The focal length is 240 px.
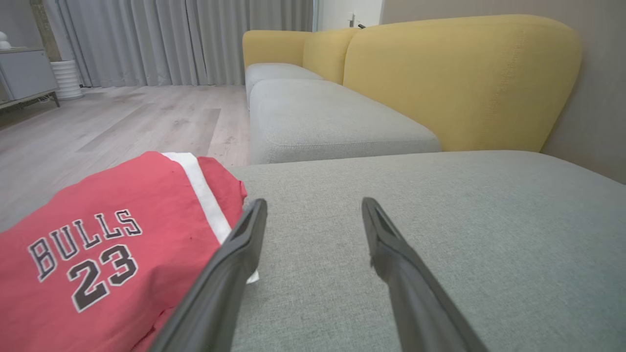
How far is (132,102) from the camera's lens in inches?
88.21

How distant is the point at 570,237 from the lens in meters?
0.27

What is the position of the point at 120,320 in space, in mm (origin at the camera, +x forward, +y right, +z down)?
(127, -107, 74)

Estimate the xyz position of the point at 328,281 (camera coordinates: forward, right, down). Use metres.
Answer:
(0.208, 0.013, 0.082)

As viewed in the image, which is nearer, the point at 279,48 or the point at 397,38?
the point at 397,38

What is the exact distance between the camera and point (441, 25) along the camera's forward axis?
801 millimetres

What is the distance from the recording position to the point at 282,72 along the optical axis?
1.79 metres

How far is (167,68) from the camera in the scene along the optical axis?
2973mm

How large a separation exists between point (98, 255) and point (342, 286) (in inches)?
6.95

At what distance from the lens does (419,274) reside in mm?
69

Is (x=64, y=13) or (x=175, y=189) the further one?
(x=64, y=13)

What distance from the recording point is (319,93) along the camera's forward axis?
3.404 ft

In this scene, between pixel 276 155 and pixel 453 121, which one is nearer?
pixel 276 155

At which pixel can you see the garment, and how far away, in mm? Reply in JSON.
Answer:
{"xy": [98, 249], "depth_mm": 149}

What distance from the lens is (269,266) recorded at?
0.22 m

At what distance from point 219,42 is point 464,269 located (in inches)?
143.67

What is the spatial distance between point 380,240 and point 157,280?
142 millimetres

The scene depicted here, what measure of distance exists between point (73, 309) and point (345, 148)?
1.902ft
